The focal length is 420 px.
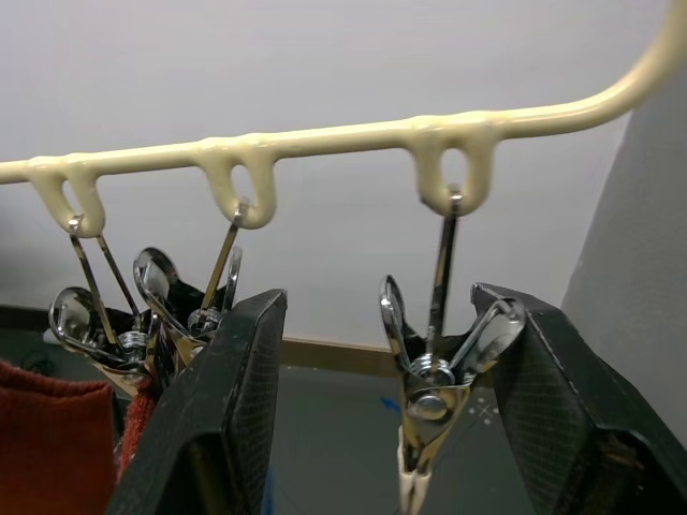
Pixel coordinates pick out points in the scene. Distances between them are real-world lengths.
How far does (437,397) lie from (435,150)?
0.051 metres

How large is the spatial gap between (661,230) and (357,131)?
72.0 centimetres

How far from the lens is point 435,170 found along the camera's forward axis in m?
0.090

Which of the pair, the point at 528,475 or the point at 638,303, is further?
the point at 638,303

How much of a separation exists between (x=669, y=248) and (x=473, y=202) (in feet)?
2.290

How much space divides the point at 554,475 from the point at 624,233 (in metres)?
0.789

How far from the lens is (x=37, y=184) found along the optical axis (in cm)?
11.9

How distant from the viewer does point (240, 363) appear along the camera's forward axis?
69 millimetres

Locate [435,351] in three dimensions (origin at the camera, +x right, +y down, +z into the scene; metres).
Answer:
(0.020, 0.021, 0.091)

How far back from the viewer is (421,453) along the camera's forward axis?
0.398 feet

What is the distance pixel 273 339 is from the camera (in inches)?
3.41

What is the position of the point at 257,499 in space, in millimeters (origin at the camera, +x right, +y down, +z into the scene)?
(-15, 41, 70)

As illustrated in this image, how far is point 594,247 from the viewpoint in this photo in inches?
30.92

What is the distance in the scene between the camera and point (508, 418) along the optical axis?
8.3 cm

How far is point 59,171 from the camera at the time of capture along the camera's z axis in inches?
4.59

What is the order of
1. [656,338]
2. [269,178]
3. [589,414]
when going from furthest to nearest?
[656,338] > [269,178] > [589,414]

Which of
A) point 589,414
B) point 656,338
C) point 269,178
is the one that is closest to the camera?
point 589,414

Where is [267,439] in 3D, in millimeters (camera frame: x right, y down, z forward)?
(-14, 35, 79)

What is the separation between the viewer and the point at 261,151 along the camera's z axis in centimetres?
10.1

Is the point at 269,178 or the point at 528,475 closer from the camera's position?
the point at 528,475

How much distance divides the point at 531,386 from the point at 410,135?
54 mm

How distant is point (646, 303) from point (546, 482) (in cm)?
76.0
